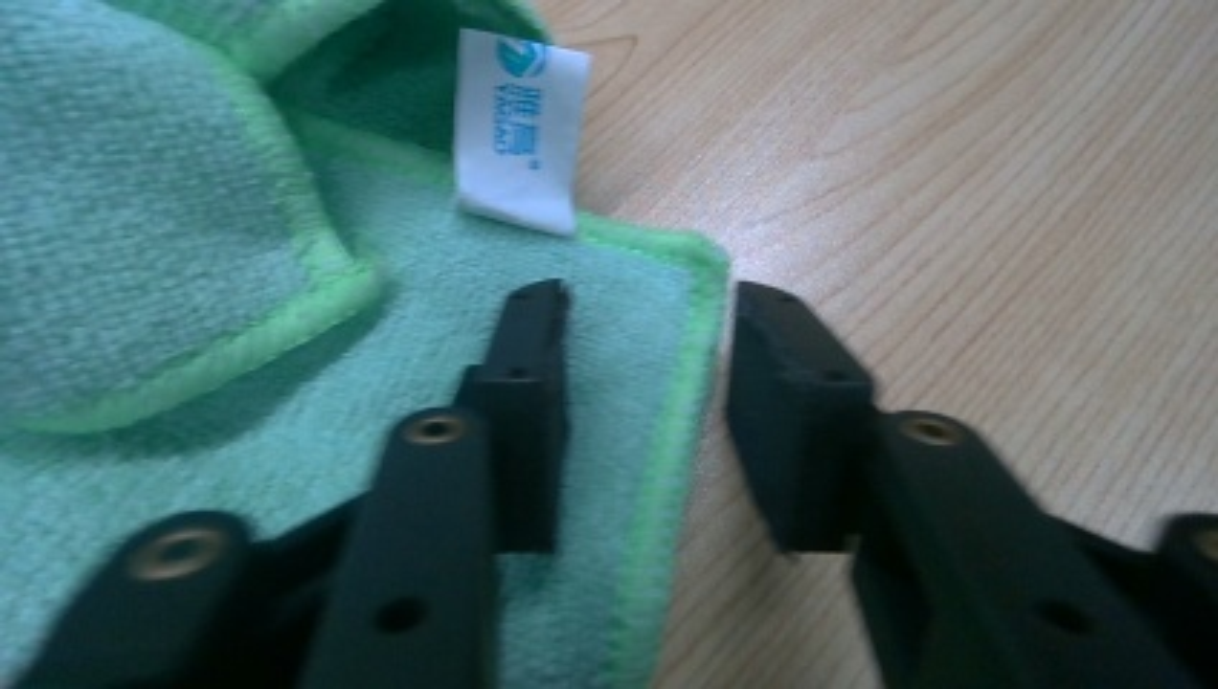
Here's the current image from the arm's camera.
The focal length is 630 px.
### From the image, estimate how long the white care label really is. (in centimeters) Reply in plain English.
About 3.1 cm, I think.

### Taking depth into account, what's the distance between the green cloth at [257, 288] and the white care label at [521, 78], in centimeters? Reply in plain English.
Looks like 5.6 cm.

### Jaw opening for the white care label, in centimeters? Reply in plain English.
Just about 2.2 cm.

